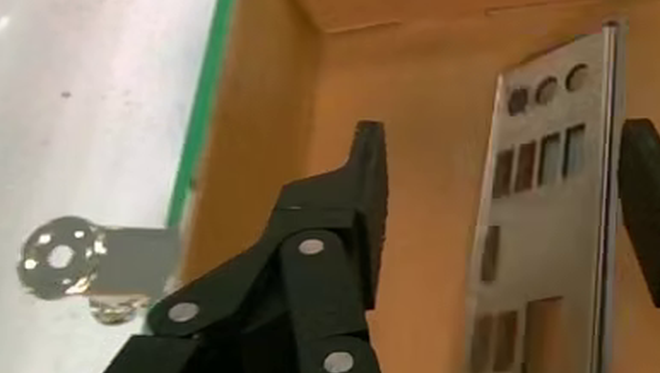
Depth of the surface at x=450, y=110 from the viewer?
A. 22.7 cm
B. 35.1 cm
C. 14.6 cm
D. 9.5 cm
A

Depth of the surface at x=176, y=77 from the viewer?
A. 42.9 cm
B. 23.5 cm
A

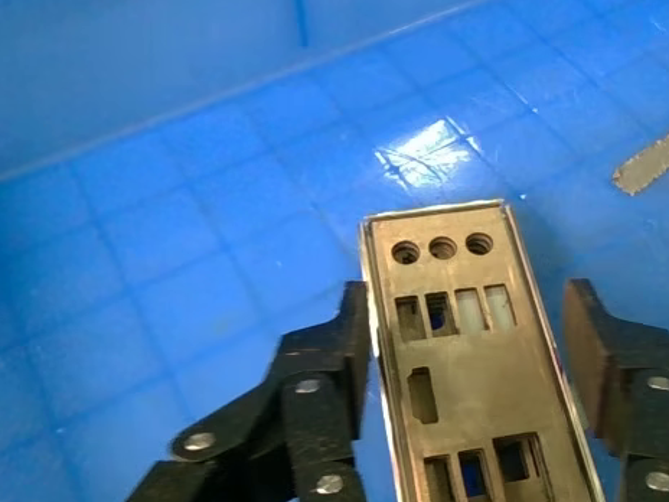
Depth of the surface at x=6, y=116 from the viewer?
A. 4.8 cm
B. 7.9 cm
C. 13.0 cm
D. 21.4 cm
D

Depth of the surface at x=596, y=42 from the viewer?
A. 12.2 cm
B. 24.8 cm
B

